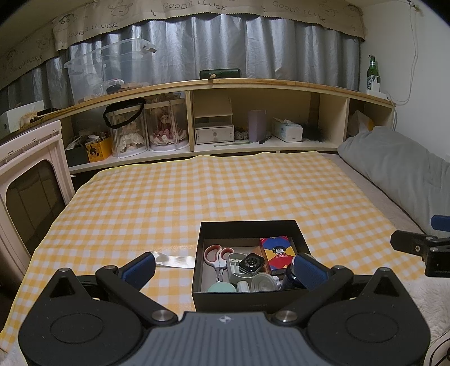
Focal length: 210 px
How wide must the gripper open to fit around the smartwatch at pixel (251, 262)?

0.038 m.

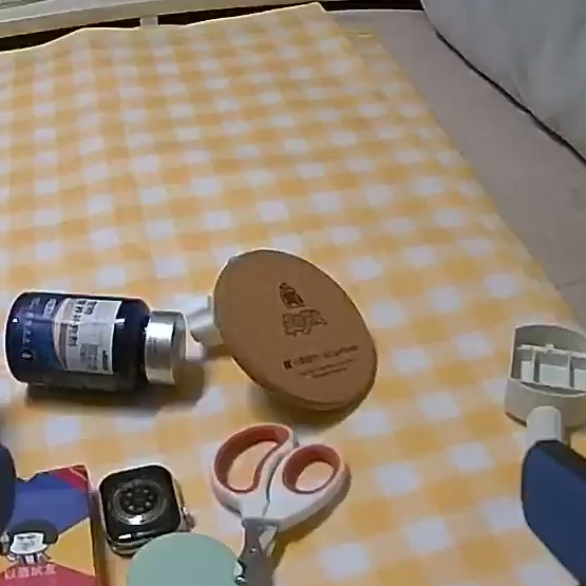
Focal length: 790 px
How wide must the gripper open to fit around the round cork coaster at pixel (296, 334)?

0.101 m.

